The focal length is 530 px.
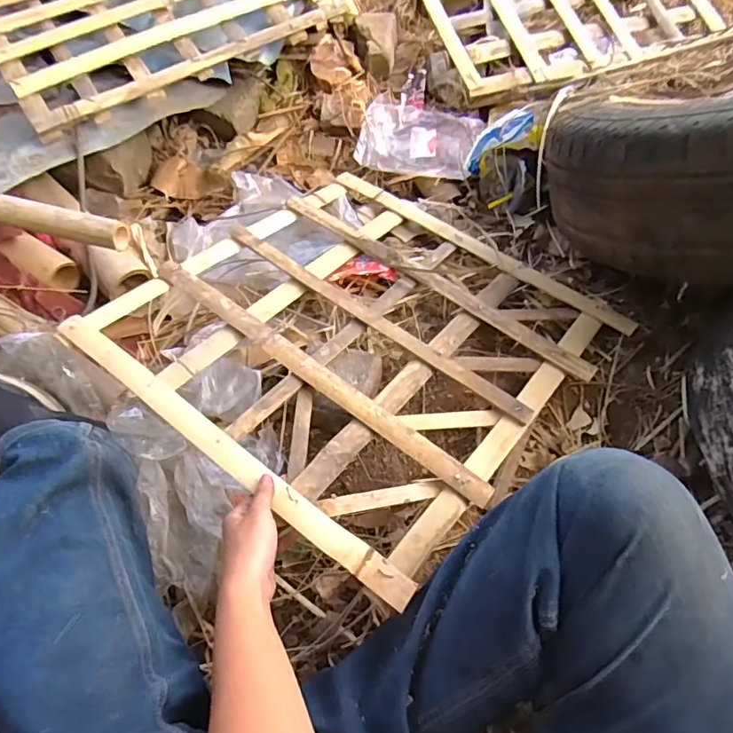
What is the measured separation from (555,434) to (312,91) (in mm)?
790

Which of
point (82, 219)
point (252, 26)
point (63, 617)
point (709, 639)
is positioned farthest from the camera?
point (252, 26)

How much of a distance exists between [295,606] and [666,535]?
0.418 meters

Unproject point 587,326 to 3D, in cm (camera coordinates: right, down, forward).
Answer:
(31.1, -5.6, 73.5)

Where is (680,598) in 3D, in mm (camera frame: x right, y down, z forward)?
(211, 156, 345)

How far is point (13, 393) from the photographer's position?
64.9 cm

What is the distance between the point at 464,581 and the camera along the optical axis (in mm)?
442

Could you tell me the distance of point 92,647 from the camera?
41.5cm

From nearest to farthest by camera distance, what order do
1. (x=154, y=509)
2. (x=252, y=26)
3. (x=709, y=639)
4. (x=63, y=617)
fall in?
(x=709, y=639) → (x=63, y=617) → (x=154, y=509) → (x=252, y=26)

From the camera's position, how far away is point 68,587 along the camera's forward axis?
463 mm

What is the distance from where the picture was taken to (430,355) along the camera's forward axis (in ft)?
2.174

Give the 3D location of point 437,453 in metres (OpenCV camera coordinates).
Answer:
(0.079, 0.098, 0.582)

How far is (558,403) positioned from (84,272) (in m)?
0.725

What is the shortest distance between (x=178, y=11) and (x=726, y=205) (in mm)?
925

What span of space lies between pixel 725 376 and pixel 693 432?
0.101 metres

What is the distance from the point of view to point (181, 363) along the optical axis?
2.135 feet

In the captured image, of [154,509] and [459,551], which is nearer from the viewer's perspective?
[459,551]

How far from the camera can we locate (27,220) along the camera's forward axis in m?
0.706

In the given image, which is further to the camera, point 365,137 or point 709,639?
point 365,137

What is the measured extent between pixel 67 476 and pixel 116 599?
16.2cm

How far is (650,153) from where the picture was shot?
549 mm

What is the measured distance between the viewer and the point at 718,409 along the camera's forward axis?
57.9cm
